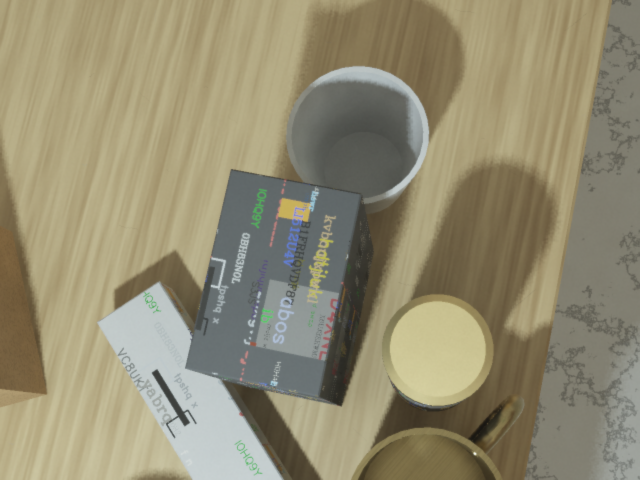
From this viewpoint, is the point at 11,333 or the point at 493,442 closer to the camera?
the point at 493,442

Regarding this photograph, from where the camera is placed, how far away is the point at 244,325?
19.31 inches

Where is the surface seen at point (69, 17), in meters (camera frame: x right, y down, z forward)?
(-0.163, -0.145, 0.699)

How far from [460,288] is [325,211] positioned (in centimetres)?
17.5

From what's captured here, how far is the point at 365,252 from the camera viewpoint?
0.588 metres

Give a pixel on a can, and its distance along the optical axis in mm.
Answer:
(437, 352), 507 mm

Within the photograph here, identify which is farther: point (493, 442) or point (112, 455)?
point (112, 455)

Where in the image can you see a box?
(284, 288)

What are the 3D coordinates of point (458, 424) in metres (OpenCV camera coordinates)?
(0.081, 0.109, 0.632)

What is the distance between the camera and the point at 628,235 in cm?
126.2

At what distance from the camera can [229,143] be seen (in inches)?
26.55

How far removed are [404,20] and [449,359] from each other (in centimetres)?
26.1

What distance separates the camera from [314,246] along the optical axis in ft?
1.622

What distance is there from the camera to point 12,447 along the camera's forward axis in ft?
2.137

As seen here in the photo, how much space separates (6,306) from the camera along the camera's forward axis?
0.626 metres

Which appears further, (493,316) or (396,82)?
(493,316)

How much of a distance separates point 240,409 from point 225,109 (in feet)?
0.630

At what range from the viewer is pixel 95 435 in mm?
648

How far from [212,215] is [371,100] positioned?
12.5 centimetres
